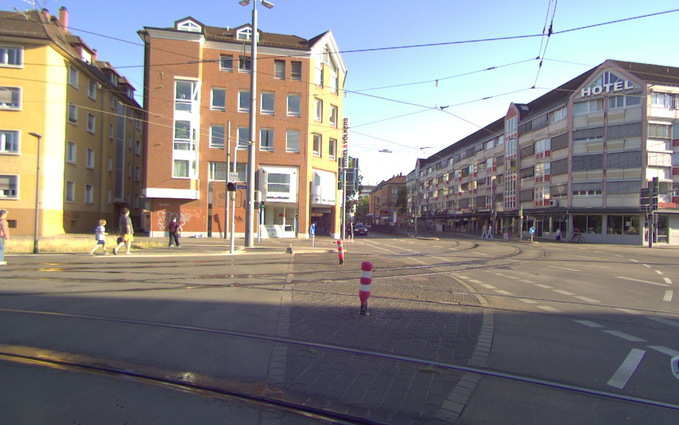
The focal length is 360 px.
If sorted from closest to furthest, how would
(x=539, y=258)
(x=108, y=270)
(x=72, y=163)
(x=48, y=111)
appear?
1. (x=108, y=270)
2. (x=539, y=258)
3. (x=48, y=111)
4. (x=72, y=163)

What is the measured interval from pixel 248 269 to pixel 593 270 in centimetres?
1058

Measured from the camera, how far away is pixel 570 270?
36.1ft

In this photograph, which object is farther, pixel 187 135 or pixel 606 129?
pixel 606 129

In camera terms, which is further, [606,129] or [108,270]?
[606,129]

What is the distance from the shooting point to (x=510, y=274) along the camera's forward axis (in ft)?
32.9

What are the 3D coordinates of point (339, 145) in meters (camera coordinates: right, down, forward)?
(0.00, -6.72, 37.52)

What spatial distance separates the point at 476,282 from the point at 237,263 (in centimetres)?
693

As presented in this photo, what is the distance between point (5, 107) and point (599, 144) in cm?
5650

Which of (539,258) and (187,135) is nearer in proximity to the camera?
(539,258)

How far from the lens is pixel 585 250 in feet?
67.9

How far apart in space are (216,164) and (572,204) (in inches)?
1573

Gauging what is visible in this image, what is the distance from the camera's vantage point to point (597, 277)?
9.88 metres

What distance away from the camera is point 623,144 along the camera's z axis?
38.9 meters

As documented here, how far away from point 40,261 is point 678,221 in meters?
54.3

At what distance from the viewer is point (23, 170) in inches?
1110

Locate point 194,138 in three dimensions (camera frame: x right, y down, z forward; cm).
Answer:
(-1263, -623, 3132)

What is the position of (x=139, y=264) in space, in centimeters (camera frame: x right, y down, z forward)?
(-578, 145, 1034)

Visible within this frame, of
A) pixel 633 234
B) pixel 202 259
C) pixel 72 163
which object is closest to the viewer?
pixel 202 259

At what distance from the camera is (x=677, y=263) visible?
1455 cm

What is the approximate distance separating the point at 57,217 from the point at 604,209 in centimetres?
5435

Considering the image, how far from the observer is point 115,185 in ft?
133

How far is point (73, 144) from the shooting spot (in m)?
32.6
